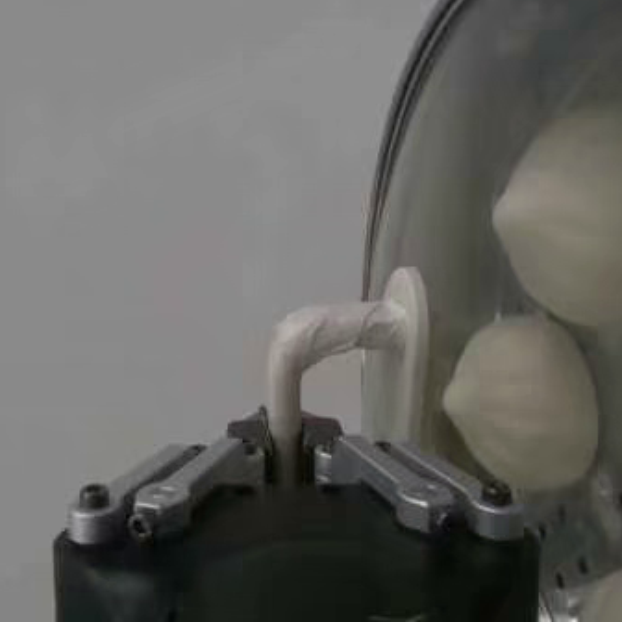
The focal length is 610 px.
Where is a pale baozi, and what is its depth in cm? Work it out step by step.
Location: (521, 395)
Edges: (485, 328), (563, 483)
Span in pixels = sqrt((563 - 485)**2 + (483 - 328)**2) = 174 px
Actual span ~ 7.0 cm
Depth = focal length * actual span / span in pixels = 610 * 7.0 / 174 = 24.5 cm
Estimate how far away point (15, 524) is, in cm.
47.5
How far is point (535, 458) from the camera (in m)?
0.243
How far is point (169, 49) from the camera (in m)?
0.458
